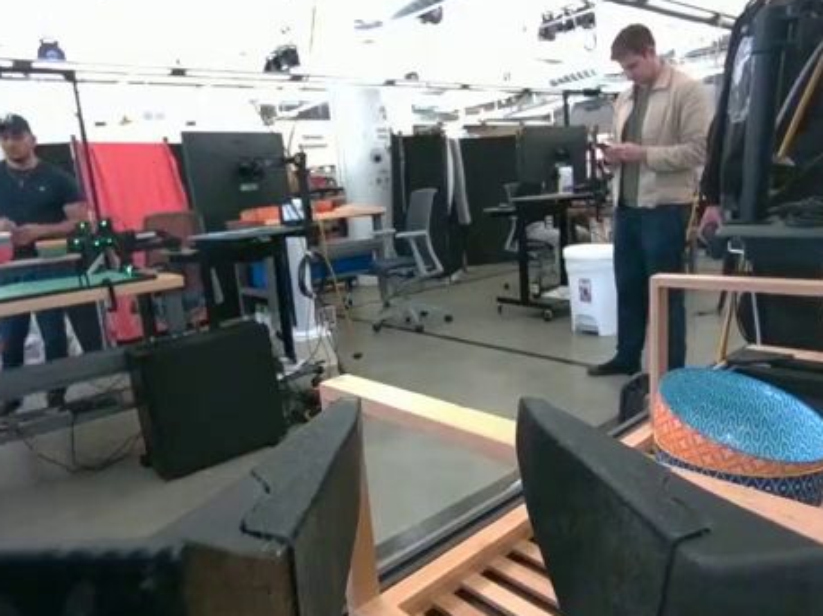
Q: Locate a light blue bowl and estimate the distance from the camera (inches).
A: column 743, row 431, 15.9 inches
